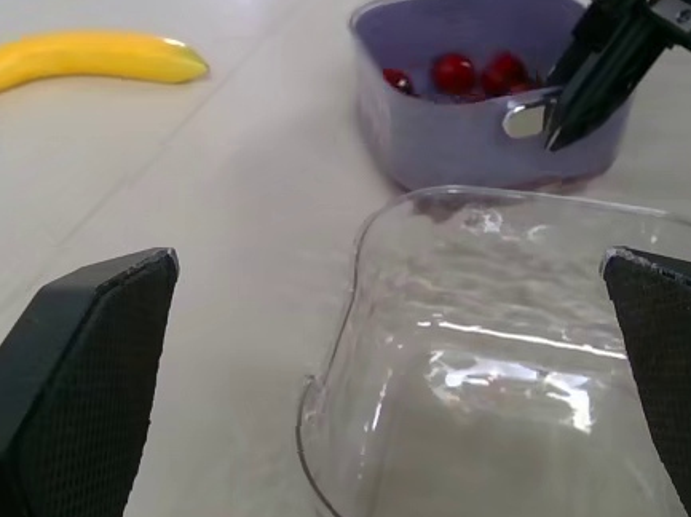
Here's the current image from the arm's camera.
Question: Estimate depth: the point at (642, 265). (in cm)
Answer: approx. 9.1 cm

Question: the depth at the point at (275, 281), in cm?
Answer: approx. 31.4 cm

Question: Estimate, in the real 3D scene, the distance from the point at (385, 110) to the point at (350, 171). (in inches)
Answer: approx. 2.5 in

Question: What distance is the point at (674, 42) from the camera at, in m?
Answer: approx. 0.270 m

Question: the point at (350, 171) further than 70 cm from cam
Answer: no

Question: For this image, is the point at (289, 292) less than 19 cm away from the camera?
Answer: no

